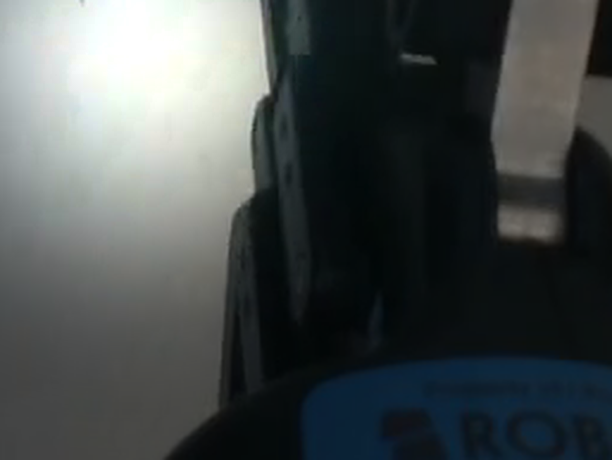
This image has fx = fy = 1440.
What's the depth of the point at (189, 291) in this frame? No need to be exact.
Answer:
58 cm
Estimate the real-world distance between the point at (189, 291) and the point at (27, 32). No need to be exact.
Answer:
12 cm
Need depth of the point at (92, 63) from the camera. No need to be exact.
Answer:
54 cm
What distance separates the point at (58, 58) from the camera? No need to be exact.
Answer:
53 cm
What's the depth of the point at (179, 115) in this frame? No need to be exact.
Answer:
55 cm
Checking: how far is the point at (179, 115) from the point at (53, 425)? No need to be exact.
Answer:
14 cm
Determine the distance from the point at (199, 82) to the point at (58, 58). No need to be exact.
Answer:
5 cm
